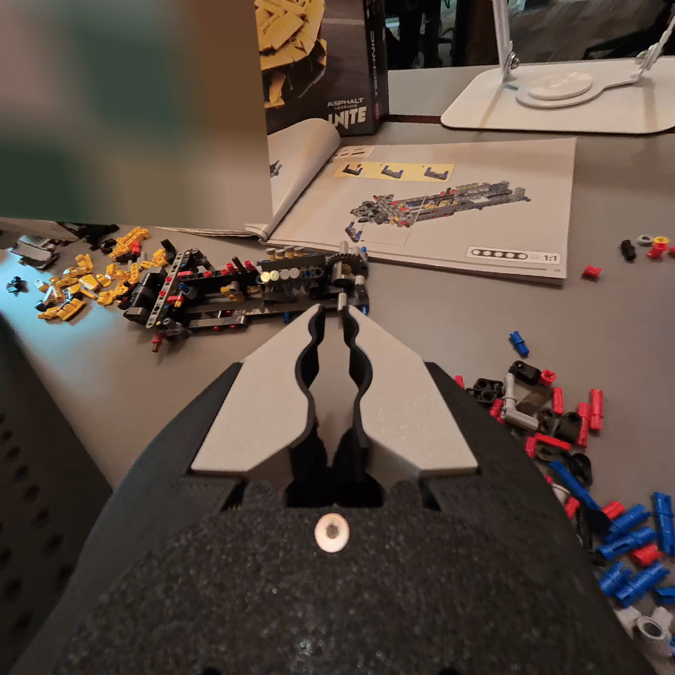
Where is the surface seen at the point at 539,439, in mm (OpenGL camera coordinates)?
(106, -54, -149)

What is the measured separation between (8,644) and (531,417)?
0.282m

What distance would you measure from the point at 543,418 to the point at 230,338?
0.741 feet

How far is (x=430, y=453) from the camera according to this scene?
2.63 inches

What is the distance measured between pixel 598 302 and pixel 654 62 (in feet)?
1.040

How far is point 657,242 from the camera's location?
0.193 m

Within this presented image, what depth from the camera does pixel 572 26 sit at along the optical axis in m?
2.020

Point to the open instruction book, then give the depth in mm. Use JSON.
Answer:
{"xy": [438, 219], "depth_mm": 262}

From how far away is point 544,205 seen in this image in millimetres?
242

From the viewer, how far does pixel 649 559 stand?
11.6 centimetres

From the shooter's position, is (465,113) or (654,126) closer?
(654,126)

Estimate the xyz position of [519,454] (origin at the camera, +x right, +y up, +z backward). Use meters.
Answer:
(0.043, -0.028, -0.067)

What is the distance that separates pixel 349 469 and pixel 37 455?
0.215 meters

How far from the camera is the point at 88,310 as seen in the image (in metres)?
0.307

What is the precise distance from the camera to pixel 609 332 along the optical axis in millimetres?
175

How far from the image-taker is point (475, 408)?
0.258 ft

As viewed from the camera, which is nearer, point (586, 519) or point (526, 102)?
point (586, 519)

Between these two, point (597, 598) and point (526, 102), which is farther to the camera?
point (526, 102)
